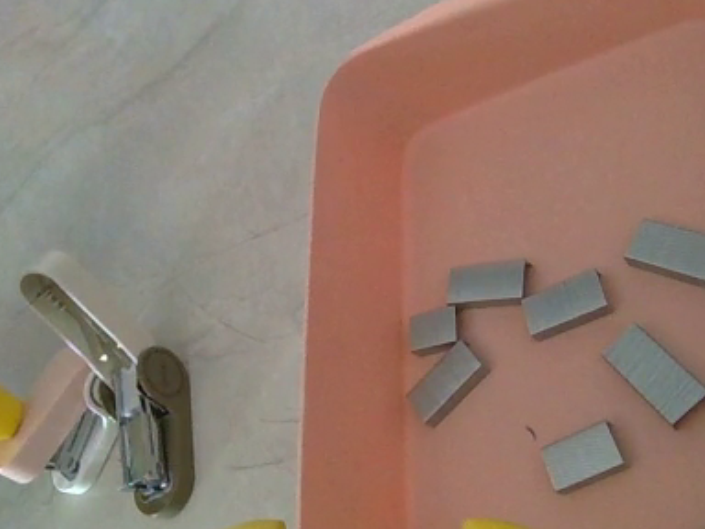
How far away from the viewer does the point at column 540, row 85 sit, in inches?
Answer: roughly 10 inches
Measure the point at column 540, row 85 to the point at column 17, row 274, straight line. (Unit: inches)
Answer: roughly 13 inches
Let me know the depth of the point at column 17, row 274. (Unit: inches)
Answer: roughly 17 inches
Which has more distance from the camera: the point at column 197, row 294 or the point at column 404, row 208?
Answer: the point at column 197, row 294
What is the distance between the camera and the point at column 700, row 101, in inches?
Answer: roughly 8 inches
How far is the point at column 83, row 226 located from the point at column 404, row 208, in inches?
Answer: roughly 9 inches
